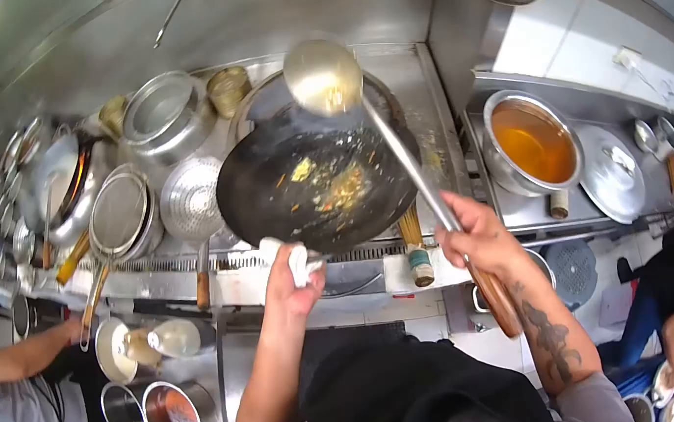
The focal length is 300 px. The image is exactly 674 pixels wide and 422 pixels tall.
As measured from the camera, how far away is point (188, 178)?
33.84 inches

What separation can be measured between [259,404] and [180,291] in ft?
1.666

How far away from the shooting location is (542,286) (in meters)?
0.296

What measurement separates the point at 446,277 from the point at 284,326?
421 mm

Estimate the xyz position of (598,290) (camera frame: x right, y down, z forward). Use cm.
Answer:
(157.2, 47.9, 128.0)

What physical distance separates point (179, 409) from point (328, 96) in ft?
2.603

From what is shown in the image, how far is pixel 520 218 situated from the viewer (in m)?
0.661

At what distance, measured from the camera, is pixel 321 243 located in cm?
60.2

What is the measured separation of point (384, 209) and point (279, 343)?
35.8cm

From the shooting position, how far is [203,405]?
601 millimetres

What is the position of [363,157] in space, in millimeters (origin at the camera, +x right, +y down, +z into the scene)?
(65, -130, 735)

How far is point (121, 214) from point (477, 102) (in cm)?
111.3

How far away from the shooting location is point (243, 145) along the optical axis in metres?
0.702

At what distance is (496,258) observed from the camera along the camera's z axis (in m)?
0.306

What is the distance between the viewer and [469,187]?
78.6 centimetres

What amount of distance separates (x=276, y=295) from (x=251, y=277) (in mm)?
367

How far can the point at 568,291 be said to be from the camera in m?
0.934

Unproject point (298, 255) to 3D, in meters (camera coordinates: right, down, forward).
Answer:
(-0.056, 0.065, 0.442)
